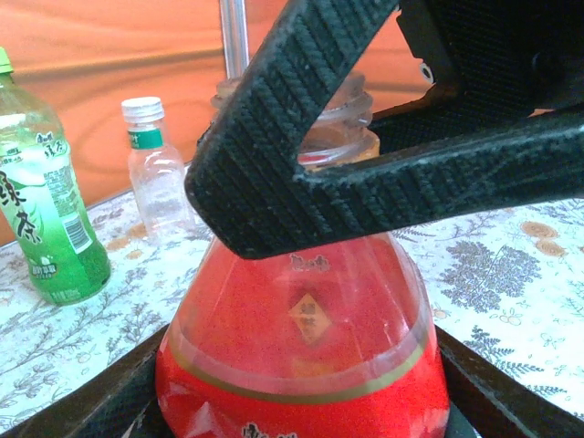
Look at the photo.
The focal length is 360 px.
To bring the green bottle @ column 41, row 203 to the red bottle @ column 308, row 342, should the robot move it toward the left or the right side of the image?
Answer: Right
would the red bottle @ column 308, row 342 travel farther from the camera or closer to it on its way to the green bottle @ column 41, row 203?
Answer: Farther
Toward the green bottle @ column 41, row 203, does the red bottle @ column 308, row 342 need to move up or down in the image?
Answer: Up
